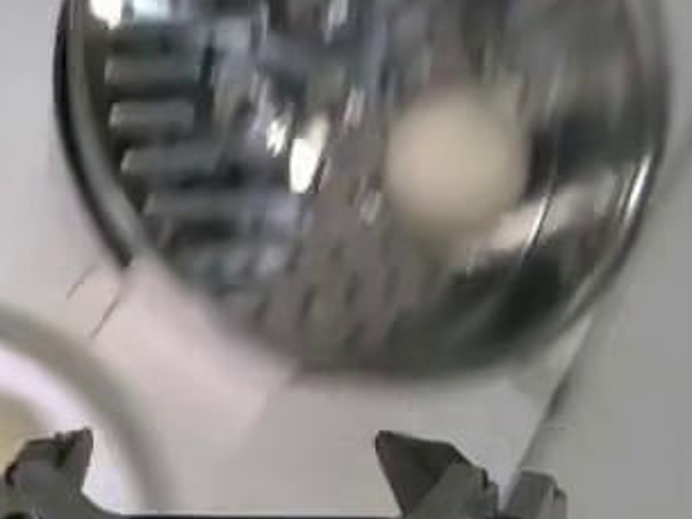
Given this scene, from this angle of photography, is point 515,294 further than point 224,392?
No

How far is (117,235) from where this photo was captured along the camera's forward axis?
1.027 feet

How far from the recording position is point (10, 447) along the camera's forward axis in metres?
0.436

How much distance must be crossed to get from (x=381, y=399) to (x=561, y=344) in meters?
0.162

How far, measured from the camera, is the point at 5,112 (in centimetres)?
47.1

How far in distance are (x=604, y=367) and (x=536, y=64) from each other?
29.7 centimetres

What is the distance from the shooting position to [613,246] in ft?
1.268

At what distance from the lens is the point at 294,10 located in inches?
15.83

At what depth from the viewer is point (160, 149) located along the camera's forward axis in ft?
1.189

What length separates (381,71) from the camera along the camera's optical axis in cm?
42.3

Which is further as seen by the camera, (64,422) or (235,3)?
(64,422)

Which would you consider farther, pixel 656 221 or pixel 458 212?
pixel 656 221

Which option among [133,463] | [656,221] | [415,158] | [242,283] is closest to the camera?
[242,283]

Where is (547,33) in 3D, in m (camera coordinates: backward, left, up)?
(-0.443, -0.107, 0.124)

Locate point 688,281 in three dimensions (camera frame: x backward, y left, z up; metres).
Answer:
(-0.698, -0.282, -0.019)

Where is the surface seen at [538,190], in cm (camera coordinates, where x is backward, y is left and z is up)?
(-41.7, -9.7, 3.6)

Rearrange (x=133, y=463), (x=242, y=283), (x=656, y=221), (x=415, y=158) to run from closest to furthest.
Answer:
1. (x=242, y=283)
2. (x=415, y=158)
3. (x=133, y=463)
4. (x=656, y=221)

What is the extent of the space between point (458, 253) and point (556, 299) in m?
0.057

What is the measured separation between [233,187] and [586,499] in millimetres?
410

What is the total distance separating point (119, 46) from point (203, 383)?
0.242m

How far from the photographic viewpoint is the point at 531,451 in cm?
61.5

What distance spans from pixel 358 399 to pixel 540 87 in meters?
0.247

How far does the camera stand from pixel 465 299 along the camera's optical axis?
1.331 ft
